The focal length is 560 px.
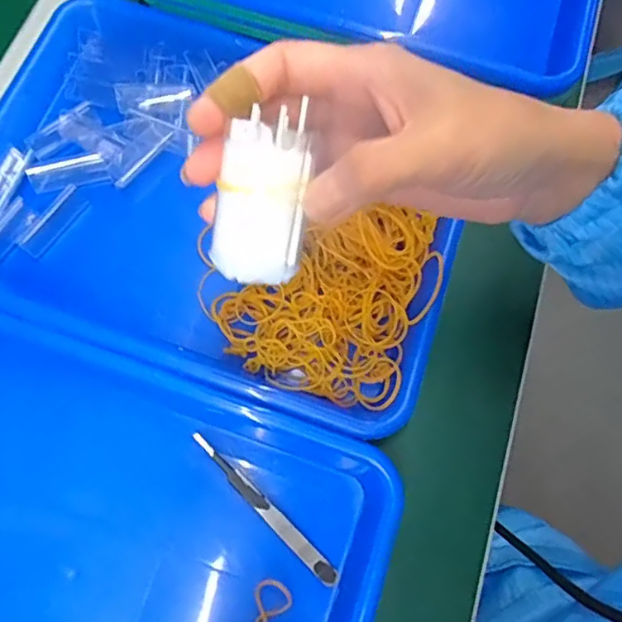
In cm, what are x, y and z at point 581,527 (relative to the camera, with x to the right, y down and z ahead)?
(54.7, 43.6, 116.4)

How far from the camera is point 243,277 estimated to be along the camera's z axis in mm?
231

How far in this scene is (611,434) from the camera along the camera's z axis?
1.18 meters

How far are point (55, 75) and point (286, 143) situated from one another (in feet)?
0.93

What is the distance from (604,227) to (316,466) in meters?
0.21

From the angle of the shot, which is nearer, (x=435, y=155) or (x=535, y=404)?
(x=435, y=155)

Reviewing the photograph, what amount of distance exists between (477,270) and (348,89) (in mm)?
224

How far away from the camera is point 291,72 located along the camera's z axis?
227mm

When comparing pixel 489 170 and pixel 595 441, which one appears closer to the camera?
pixel 489 170

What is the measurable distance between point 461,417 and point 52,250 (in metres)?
0.30

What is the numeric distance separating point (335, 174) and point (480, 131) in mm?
59

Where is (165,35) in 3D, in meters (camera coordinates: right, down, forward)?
(-0.110, -0.208, 0.417)

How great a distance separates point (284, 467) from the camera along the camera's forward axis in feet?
1.15

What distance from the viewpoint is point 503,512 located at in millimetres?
526

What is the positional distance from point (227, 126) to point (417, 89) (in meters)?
0.08

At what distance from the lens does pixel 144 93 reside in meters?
0.40

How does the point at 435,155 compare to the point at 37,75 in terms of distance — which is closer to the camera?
the point at 435,155

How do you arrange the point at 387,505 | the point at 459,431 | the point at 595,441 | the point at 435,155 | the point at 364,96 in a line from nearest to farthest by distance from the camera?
the point at 435,155 → the point at 364,96 → the point at 387,505 → the point at 459,431 → the point at 595,441

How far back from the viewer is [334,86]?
228 millimetres

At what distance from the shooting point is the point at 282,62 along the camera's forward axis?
0.23 meters

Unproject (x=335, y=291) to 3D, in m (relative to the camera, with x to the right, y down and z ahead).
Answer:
(0.016, -0.013, 0.371)

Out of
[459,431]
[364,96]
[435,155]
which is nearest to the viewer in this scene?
[435,155]

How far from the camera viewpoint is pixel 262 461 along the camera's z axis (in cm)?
35.0
